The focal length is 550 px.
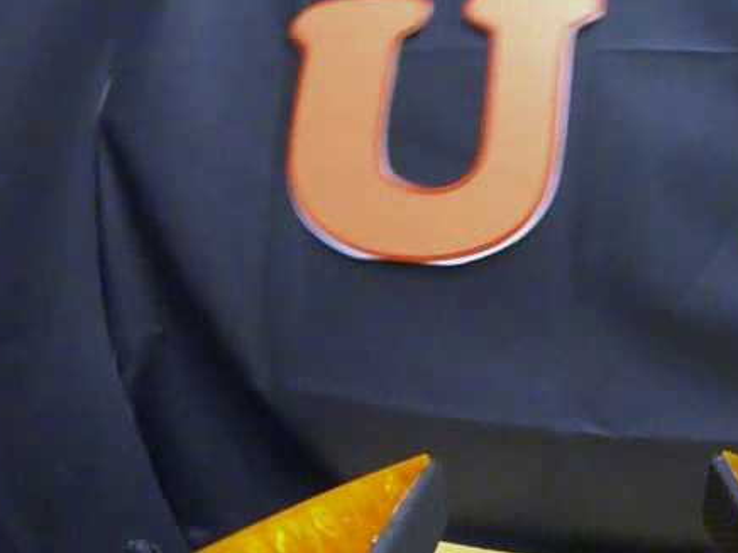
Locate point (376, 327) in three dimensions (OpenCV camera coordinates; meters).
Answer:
(0.006, 0.054, 0.522)

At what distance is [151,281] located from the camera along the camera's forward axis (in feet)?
2.214

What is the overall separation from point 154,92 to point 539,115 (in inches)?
19.82

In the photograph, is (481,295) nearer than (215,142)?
Yes

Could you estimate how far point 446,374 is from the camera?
497mm

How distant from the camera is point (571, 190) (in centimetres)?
42.1

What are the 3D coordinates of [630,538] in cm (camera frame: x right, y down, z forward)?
(23.1, 30.7, 43.9)

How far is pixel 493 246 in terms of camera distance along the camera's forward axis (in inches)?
17.91

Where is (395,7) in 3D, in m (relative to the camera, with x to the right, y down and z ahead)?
(0.003, -0.290, 0.471)

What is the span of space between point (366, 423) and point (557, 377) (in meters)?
0.214

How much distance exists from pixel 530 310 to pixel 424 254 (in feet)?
0.364

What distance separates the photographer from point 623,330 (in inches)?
16.34

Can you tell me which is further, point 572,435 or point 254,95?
point 254,95

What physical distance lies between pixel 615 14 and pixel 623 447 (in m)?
0.442

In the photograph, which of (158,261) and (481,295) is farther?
(158,261)

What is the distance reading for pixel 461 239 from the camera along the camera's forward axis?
47.0 centimetres

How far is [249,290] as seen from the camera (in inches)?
23.72

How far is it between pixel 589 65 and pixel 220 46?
0.429 metres

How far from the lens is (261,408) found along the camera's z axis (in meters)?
0.622

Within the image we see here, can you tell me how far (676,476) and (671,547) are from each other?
105 millimetres

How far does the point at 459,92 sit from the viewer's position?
45.8 cm
